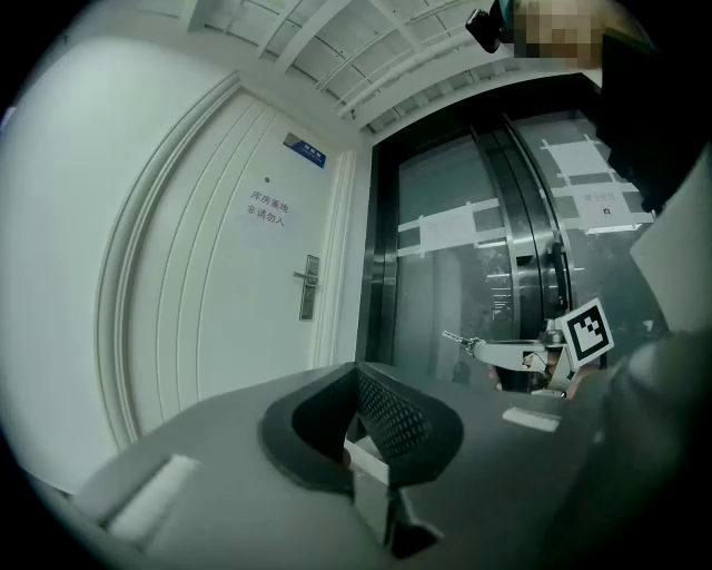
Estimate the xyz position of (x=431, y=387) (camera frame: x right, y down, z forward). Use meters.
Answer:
(0.037, 0.053, 0.072)

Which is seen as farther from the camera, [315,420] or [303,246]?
[303,246]

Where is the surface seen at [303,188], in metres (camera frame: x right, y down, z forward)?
(-0.302, -0.528, 0.842)

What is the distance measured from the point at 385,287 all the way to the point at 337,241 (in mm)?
442

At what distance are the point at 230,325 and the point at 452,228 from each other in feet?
3.98

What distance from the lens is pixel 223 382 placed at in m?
0.51

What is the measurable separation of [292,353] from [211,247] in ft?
1.93

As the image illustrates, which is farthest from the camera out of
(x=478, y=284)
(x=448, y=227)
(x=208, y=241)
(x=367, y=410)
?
(x=448, y=227)

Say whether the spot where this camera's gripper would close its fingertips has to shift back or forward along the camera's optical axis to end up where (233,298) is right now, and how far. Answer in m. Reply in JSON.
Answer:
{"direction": "forward", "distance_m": 0.478}

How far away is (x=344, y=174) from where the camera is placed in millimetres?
1030

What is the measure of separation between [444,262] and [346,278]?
0.58 meters

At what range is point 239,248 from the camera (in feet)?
2.02

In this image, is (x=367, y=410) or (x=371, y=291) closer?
(x=367, y=410)

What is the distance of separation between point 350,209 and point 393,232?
33.9cm

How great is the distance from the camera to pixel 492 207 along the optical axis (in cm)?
73.7

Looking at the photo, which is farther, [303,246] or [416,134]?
[416,134]

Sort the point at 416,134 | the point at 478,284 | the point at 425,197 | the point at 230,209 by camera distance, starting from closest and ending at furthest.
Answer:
the point at 230,209
the point at 478,284
the point at 425,197
the point at 416,134

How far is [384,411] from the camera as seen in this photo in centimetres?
7.5

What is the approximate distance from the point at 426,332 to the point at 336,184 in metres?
1.08

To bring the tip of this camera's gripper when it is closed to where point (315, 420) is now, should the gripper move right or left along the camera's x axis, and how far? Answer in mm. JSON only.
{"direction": "left", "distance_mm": 28}

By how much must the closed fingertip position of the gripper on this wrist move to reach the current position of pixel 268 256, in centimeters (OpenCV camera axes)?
(-41.0, -17.4, 59.5)

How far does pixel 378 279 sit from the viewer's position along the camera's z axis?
1.11m

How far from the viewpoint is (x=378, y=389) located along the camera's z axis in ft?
0.26

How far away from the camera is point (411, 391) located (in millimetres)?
70

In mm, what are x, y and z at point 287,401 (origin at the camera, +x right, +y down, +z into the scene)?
(-30, 52, 61)

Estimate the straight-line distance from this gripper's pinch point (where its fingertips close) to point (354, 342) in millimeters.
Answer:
956

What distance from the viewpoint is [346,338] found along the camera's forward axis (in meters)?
0.97
